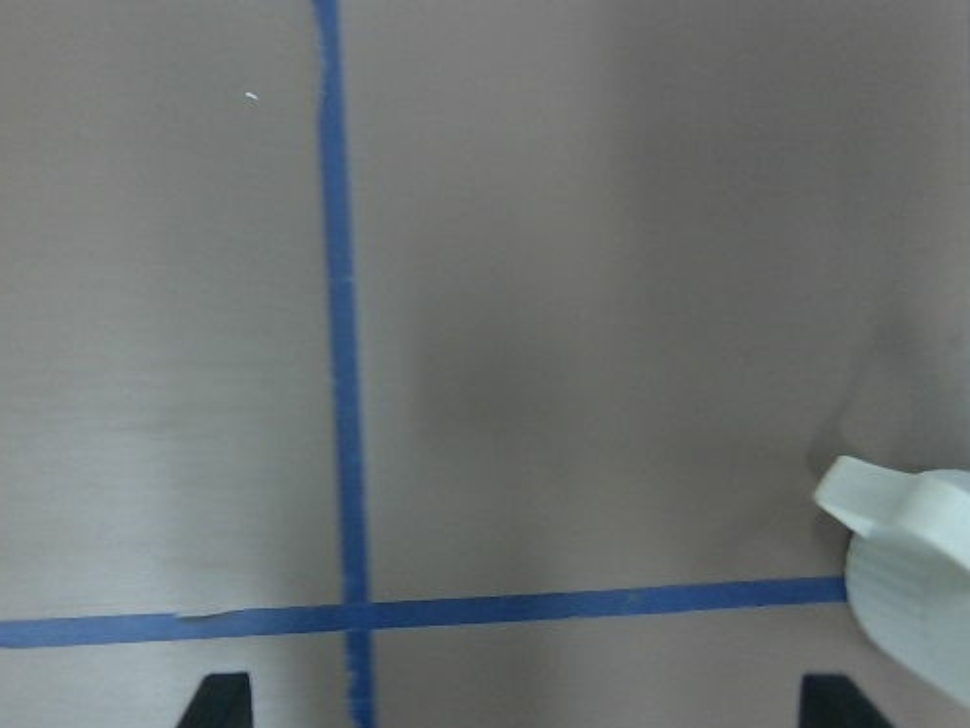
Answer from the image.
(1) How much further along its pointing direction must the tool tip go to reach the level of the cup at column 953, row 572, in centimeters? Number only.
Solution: 11.2
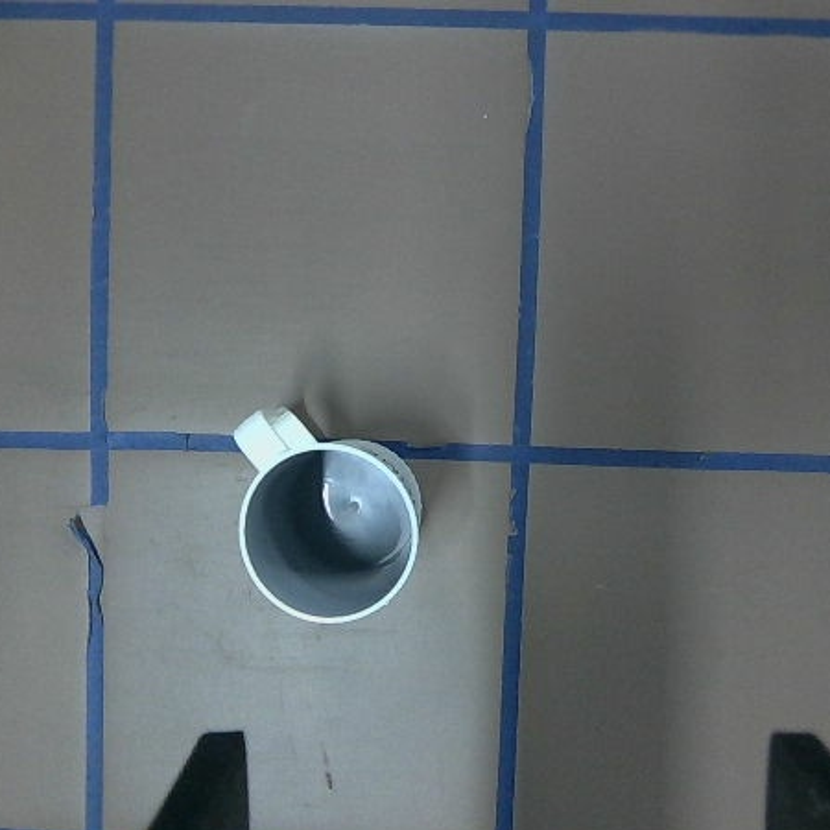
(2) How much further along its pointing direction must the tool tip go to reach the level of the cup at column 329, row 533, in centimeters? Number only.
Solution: 32.5
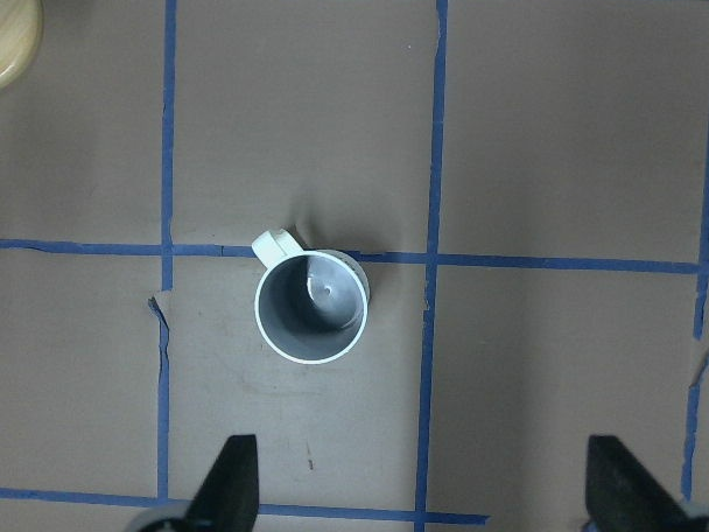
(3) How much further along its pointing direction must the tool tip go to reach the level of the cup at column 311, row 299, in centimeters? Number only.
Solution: 32.9
